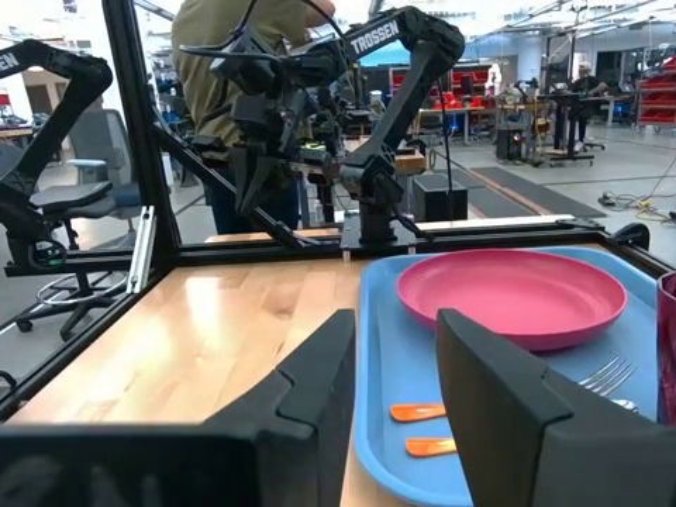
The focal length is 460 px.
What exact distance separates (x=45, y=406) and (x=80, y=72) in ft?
1.846

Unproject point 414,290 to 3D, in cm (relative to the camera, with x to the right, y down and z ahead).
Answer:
(9.4, 4.5, 55.0)

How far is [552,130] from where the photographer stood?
15.957 feet

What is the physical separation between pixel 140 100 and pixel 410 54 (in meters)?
0.439

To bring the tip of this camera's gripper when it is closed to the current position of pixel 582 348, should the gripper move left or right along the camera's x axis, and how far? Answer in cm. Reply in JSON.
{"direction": "right", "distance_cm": 21.7}

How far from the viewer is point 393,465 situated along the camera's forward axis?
1.014 ft

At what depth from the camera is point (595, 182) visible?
390.1cm

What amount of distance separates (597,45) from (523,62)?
767 millimetres

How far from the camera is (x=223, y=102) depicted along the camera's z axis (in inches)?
43.56

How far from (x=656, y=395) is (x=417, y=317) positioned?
0.725ft

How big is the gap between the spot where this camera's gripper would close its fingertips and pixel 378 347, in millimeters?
354

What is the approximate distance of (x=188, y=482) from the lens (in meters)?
0.034

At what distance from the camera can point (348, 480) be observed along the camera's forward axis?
30.1cm

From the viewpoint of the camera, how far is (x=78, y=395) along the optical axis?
422 millimetres

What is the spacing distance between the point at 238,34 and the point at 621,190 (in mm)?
3918

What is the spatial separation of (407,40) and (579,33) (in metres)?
5.086

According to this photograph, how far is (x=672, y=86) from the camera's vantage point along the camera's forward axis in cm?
415.0

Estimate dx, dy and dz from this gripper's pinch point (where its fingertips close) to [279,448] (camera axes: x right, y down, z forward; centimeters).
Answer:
(-2.1, -0.2, -7.0)

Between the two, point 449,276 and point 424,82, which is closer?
point 449,276

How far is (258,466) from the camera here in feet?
0.110

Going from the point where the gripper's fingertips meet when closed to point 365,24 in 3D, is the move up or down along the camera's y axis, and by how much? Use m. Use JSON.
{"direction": "up", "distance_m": 0.350}

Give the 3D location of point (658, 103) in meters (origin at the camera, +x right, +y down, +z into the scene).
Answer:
(3.155, -1.477, 4.285)

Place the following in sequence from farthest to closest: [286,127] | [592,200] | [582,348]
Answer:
[592,200], [286,127], [582,348]

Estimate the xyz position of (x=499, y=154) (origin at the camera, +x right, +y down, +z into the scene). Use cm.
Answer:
(181.0, -111.2, 500.4)

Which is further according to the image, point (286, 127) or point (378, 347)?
point (286, 127)

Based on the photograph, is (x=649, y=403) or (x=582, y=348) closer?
(x=649, y=403)

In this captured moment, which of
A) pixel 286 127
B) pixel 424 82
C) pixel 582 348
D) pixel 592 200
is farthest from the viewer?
pixel 592 200
